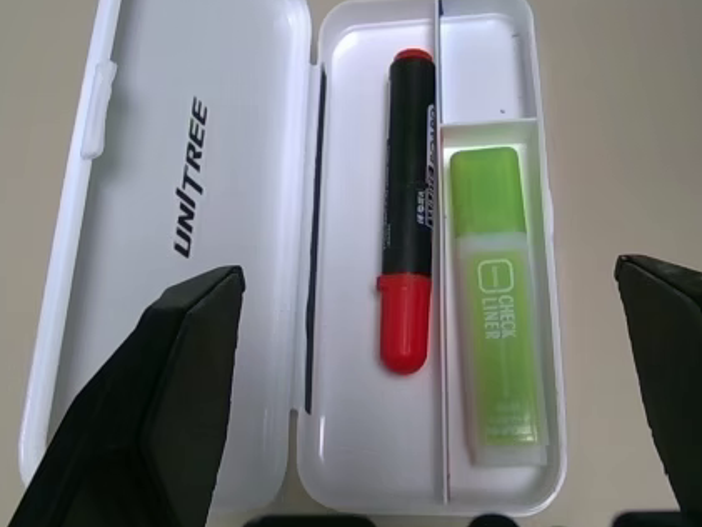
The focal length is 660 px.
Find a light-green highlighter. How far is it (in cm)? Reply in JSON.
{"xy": [492, 259], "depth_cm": 22.6}
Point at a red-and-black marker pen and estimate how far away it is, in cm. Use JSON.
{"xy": [404, 282], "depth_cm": 22.5}
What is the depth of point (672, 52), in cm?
26.7
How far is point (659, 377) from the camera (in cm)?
10.7
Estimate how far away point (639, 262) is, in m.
0.12
